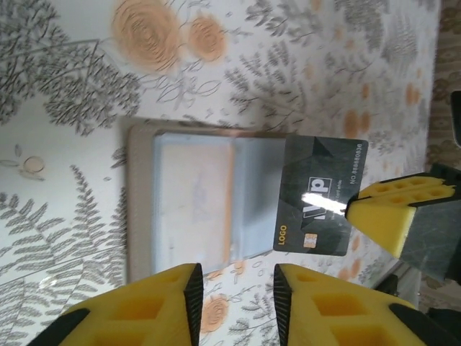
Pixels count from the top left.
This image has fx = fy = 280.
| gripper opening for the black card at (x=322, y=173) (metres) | 0.047 |
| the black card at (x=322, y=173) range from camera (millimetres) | 186 |
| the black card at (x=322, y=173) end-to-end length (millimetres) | 82 |
